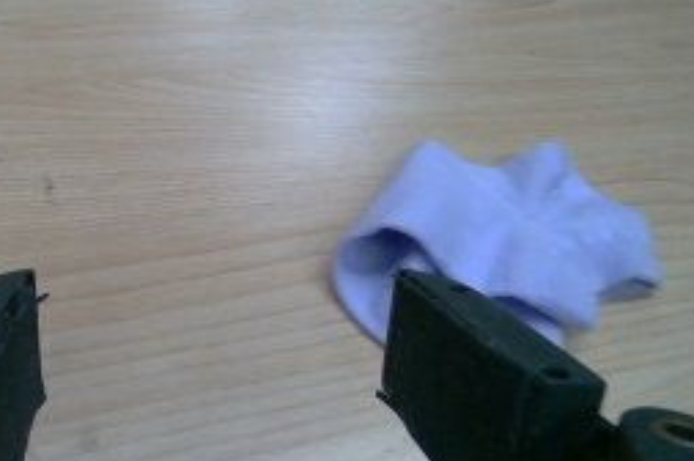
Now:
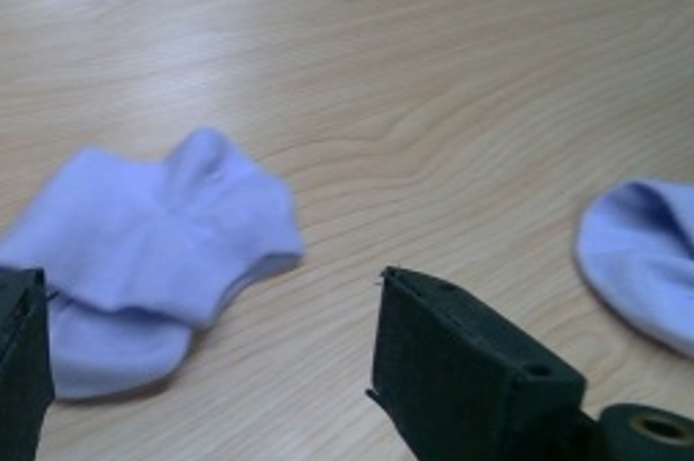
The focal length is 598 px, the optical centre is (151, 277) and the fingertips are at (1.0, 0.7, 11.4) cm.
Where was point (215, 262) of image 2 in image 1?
[580, 273]
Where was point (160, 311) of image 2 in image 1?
[541, 307]
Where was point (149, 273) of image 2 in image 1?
[524, 269]
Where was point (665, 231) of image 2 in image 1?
out of view
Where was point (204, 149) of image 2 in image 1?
[554, 163]
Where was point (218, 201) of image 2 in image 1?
[570, 216]
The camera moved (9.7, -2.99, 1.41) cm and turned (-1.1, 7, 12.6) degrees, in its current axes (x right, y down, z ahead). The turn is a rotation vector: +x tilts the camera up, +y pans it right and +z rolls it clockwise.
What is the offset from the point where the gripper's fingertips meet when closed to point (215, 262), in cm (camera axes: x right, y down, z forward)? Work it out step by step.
Same point in image 1: (580, 273)
Lens distortion: small
Corrected for the turn = (580, 273) rotated by (1.1, -7, -12.6) degrees = (468, 183)
Shift in x = 468 − 215 = 253 px
Pixels from centre = 468 − 151 = 317 px
Depth = (focal length × move right − pixels from centre × move ahead) / shift = (598 × 9.7 − 317 × 1.41) / 253 = (5800.6 − 446.97) / 253 = 5353.63 / 253 = 21.2 cm
Right of the camera = (x − centre x) × depth / focal length = (215 − 151) × 21.2 / 598 = 2.3 cm
Down from the camera = (y − centre y) × depth / focal length = (262 − 277) × 21.2 / 598 = -0.5 cm
From the fingertips = (right, down, depth) − fingertips = (2.3, -0.5, 21.2) − (1.0, 0.7, 11.4) = (1.3, -1.2, 9.8) cm
Would the fingertips close on that exact spot? no
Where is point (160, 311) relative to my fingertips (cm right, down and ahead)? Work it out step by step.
Same point in image 1: (541, 307)
Lens distortion: small
Corrected for the turn = (541, 307) rotated by (1.1, -7, -12.6) degrees = (441, 222)
Shift in x = 441 − 160 = 281 px
Pixels from centre = 441 − 151 = 290 px
Depth = (focal length × move right − pixels from centre × move ahead) / shift = (598 × 9.7 − 290 × 1.41) / 281 = (5800.6 − 408.9) / 281 = 5391.7 / 281 = 19.2 cm
Right of the camera = (x − centre x) × depth / focal length = (160 − 151) × 19.2 / 598 = 0.3 cm
Down from the camera = (y − centre y) × depth / focal length = (311 − 277) × 19.2 / 598 = 1.1 cm
From the fingertips = (right, down, depth) − fingertips = (0.3, 1.1, 19.2) − (1.0, 0.7, 11.4) = (-0.7, 0.4, 7.8) cm
Would the fingertips close on that exact spot? no
